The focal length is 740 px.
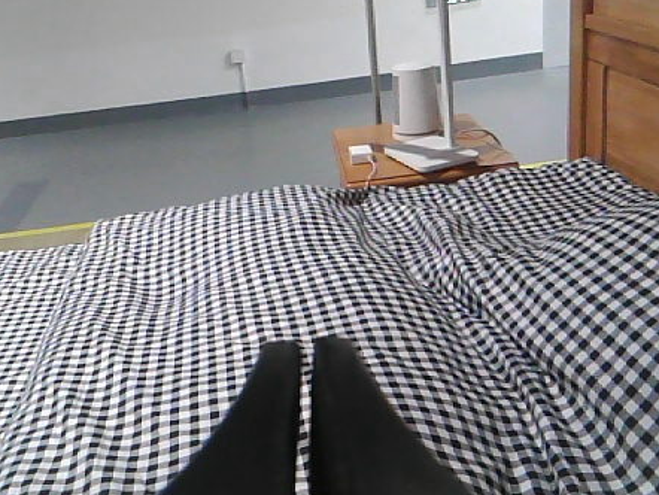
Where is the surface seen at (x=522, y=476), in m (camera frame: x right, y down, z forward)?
(0.184, 0.218, 0.728)

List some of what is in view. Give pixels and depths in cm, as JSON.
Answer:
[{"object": "desk lamp", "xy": [431, 154], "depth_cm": 176.4}]

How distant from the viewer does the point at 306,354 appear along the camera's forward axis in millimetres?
107

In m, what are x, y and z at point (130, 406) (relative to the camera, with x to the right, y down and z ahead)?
(-0.221, 0.177, 0.827)

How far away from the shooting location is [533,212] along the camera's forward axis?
4.285ft

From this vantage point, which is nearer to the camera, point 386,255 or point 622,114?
point 386,255

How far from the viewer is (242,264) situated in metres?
1.130

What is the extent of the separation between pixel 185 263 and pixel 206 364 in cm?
35.0

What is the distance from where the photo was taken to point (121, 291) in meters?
1.154

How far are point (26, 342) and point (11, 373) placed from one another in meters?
0.087

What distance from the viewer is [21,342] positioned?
1147 mm

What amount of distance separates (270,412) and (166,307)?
3.354 feet

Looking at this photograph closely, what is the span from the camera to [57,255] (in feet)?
4.805

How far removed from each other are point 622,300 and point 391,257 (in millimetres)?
422

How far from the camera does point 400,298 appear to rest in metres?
0.983

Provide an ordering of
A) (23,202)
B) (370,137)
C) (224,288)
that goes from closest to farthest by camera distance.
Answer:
(224,288) → (370,137) → (23,202)

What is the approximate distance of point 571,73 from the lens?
1.537 meters

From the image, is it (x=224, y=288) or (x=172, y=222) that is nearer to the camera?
(x=224, y=288)
